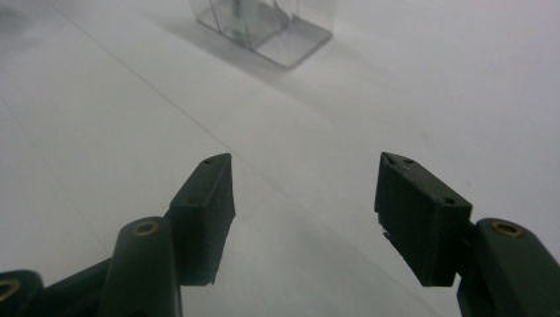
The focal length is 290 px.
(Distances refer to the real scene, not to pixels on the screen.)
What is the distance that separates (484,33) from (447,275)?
0.231m

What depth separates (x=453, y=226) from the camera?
7.0 centimetres

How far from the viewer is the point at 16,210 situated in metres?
0.183

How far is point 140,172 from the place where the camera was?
7.38 inches

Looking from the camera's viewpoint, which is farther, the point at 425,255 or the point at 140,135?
the point at 140,135

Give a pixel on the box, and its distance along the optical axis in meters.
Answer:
(264, 25), 0.243 meters

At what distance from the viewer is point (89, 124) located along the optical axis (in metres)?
0.218

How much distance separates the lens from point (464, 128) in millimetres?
179

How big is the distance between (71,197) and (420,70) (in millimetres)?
255

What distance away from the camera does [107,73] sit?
24.9cm

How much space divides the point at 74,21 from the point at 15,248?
0.813 feet

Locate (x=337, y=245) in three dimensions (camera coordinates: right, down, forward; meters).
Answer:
(0.030, 0.045, 0.148)

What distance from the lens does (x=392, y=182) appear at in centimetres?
9.0

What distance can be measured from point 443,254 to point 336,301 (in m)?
0.077

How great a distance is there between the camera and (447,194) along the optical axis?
0.073 metres

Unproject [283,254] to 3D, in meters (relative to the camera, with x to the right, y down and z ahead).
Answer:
(0.002, 0.049, 0.149)

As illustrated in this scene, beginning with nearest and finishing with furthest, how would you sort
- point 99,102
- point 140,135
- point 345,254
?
point 345,254 < point 140,135 < point 99,102

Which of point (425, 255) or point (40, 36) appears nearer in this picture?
point (425, 255)
